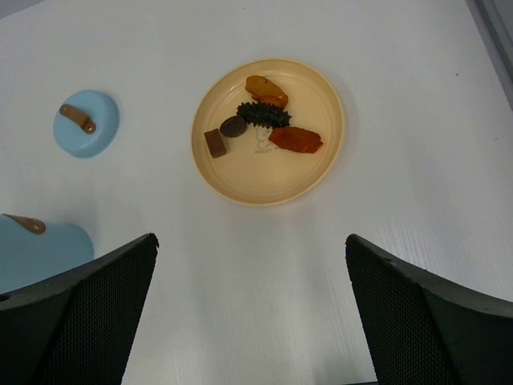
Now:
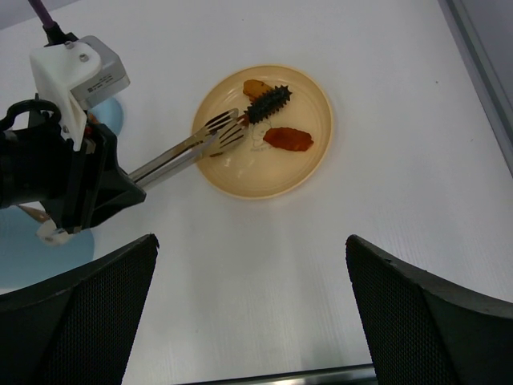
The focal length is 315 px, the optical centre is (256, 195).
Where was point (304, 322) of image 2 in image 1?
[315, 335]
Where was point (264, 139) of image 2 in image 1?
[270, 139]
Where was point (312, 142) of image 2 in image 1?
[321, 143]
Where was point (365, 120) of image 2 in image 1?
[378, 118]
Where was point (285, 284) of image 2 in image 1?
[295, 295]
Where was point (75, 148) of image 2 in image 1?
moved
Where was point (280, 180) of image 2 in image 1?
[287, 185]
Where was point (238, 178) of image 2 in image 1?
[242, 182]
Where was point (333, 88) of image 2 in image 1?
[342, 83]
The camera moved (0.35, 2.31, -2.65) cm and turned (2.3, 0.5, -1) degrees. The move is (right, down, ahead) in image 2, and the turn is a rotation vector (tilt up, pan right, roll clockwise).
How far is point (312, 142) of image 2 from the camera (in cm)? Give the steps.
In image 1: (321, 143)
Lens distortion: small
With the camera's turn undone = (321, 143) rotated by (-2.3, -0.5, 1) degrees = (319, 157)
Parallax in y = 157 - 142 = 15 px
Pixels from centre = 157 - 195 = -38 px
Depth = (focal length * move down - pixels from centre * move ahead) / parallax = (315 * 2.31 - (-38) * (-2.65)) / 15 = (727.65 - 100.7) / 15 = 626.95 / 15 = 41.8 cm
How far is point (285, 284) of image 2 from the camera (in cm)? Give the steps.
In image 1: (295, 295)
Lens distortion: small
With the camera's turn undone = (295, 295) rotated by (-2.3, -0.5, 1) degrees = (291, 310)
Parallax in y = 310 - 284 = 26 px
Pixels from centre = 310 - 195 = 115 px
Depth = (focal length * move down - pixels from centre * move ahead) / parallax = (315 * 2.31 - 115 * (-2.65)) / 26 = (727.65 - (-304.75)) / 26 = 1032.4 / 26 = 39.7 cm
